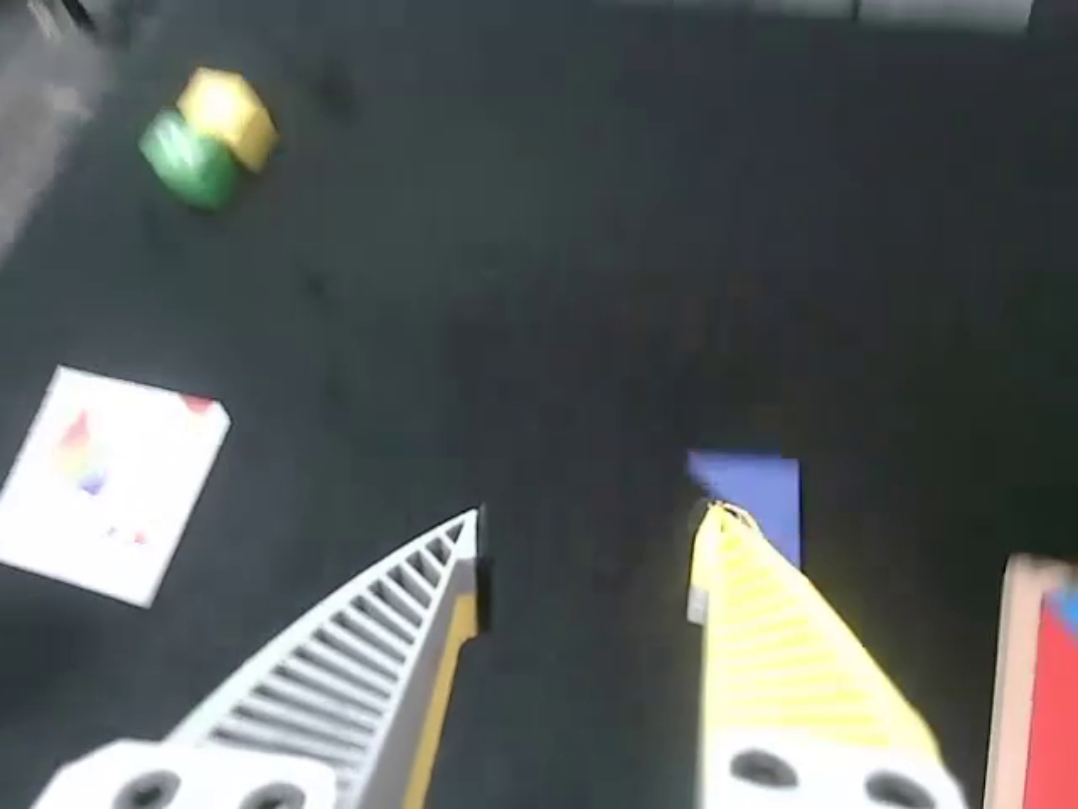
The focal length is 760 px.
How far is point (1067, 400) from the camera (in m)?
0.324
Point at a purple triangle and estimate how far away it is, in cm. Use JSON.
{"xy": [753, 489], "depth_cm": 32.5}
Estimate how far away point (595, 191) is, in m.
0.392
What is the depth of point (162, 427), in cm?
38.9
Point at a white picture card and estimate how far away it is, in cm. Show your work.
Position in the image: (110, 481)
Edges: (61, 581), (146, 386)
Apparent size = sqrt((146 - 61)^2 + (581 - 386)^2) = 213 px
Real size ≈ 10.2 cm
Distance = focal length * real size / apparent size = 760 * 10.2 / 213 = 36.4 cm
